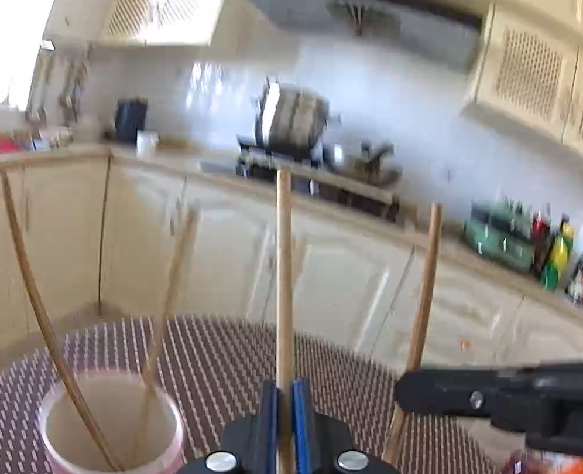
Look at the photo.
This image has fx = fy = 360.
Could you estimate how far the point at x=503, y=343 is from the camera? Use a full sentence. -> The photo places the point at x=503, y=343 at a depth of 97 centimetres.
Could you estimate how far the point at x=182, y=82 is from the camera? Tell me briefly. -> The depth at the point at x=182, y=82 is 173 centimetres.
How far is the point at x=456, y=122 away from the point at x=116, y=108? Use a full sentence. -> Measured point to point, the point at x=456, y=122 and the point at x=116, y=108 are 174 centimetres apart.
